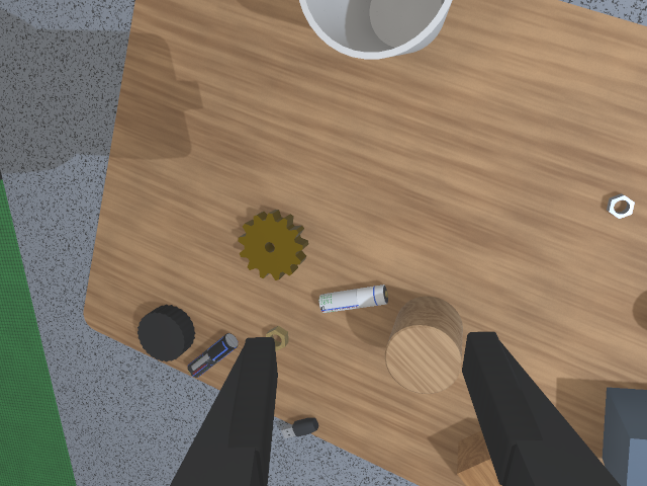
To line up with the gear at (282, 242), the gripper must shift left.
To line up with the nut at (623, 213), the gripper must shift right.
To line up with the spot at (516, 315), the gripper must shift right.
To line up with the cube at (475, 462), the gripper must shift right.
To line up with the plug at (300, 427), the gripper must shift left.
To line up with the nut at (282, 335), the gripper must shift left.
